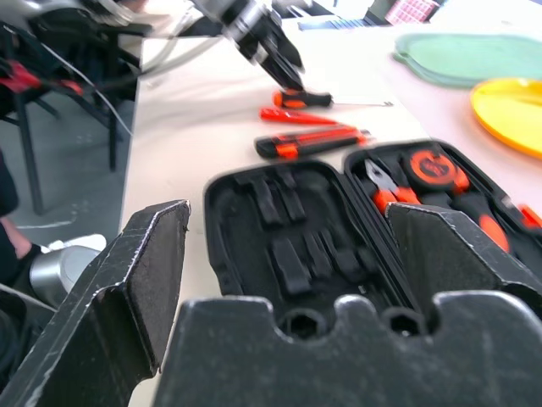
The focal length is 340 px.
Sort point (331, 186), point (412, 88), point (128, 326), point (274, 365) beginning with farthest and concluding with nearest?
point (412, 88), point (331, 186), point (128, 326), point (274, 365)

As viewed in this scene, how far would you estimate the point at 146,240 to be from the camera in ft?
0.220

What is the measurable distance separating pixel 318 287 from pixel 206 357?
24.3 centimetres

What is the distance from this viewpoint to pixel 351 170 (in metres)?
0.366

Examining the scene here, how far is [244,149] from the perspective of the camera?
0.415 m

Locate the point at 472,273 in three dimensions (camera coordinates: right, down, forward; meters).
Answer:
(0.038, 0.014, 0.063)

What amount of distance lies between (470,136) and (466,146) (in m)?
0.025

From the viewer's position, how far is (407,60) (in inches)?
23.30

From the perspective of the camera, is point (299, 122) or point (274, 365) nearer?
point (274, 365)

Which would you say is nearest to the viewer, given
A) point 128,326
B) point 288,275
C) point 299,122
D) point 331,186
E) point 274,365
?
point 274,365

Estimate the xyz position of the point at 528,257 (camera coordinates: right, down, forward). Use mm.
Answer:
(219, 48, 284)

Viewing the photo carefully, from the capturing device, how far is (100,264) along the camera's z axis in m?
0.062

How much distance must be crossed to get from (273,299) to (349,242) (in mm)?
84

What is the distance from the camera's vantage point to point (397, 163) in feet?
1.212

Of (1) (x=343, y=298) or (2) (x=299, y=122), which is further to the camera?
(2) (x=299, y=122)

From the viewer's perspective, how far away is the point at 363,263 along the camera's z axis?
0.283 metres

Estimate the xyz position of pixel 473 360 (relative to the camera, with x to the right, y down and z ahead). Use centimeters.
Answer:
(2.5, 2.0, 4.1)

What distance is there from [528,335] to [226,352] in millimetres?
39

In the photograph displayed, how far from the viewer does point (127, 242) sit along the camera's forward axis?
0.067 m

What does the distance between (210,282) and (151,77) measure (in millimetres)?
378

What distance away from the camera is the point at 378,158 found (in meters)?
0.371

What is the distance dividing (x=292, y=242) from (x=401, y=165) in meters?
0.159

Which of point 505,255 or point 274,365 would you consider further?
point 505,255
